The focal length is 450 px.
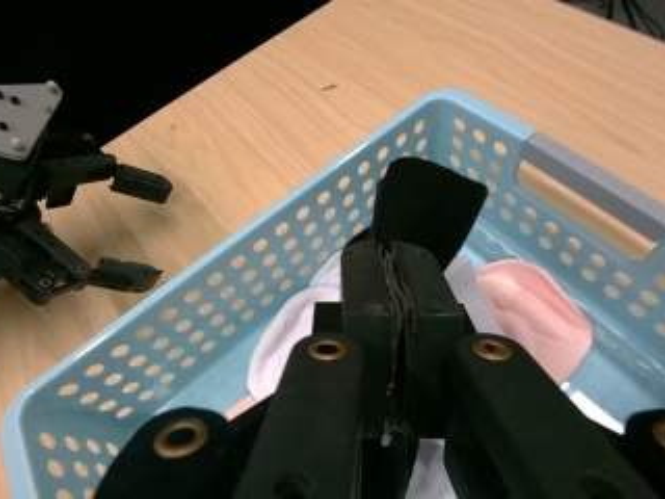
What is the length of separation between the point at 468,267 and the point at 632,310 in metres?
0.090

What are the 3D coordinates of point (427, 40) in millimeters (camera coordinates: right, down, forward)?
(90, -198, 424)

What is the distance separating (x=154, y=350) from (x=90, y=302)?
4.92 inches

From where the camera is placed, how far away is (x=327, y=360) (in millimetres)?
69

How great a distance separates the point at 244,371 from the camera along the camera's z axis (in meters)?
0.286

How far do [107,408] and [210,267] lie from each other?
0.103 meters

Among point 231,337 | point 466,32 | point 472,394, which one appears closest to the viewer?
point 472,394

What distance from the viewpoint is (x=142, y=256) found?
0.358 m

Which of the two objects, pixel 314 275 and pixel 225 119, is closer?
pixel 314 275

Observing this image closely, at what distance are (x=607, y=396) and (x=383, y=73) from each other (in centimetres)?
31.3

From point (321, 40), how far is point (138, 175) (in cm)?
23.6

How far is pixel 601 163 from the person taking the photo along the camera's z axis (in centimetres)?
31.7

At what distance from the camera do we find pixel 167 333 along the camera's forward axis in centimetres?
24.8

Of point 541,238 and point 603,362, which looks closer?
point 603,362

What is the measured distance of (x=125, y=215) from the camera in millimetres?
384

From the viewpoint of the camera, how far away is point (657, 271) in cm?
21.2

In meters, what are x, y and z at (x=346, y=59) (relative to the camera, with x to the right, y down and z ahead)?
(0.013, -0.183, 0.433)

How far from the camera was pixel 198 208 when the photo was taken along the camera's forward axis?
37.2cm

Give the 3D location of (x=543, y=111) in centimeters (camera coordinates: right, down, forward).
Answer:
(16.7, -11.0, 35.2)

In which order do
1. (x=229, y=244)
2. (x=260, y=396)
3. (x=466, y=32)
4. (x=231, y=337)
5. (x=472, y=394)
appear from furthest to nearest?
(x=466, y=32)
(x=231, y=337)
(x=260, y=396)
(x=229, y=244)
(x=472, y=394)

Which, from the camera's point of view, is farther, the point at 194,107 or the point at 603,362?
the point at 194,107

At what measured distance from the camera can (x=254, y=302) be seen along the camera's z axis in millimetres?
279
